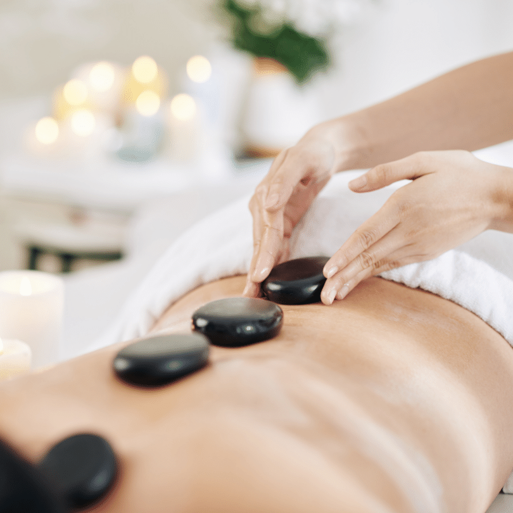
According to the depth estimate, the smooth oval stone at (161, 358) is 57 cm from the camera.
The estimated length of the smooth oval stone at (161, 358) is 7 cm.
